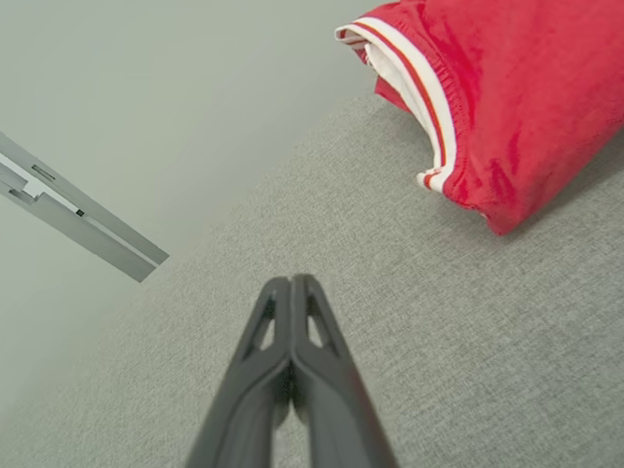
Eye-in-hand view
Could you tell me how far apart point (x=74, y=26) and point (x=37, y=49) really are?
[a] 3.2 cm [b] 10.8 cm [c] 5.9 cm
c
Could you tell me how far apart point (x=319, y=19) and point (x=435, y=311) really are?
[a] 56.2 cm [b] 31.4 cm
a
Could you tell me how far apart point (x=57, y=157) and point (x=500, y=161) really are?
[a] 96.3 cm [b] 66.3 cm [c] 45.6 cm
b
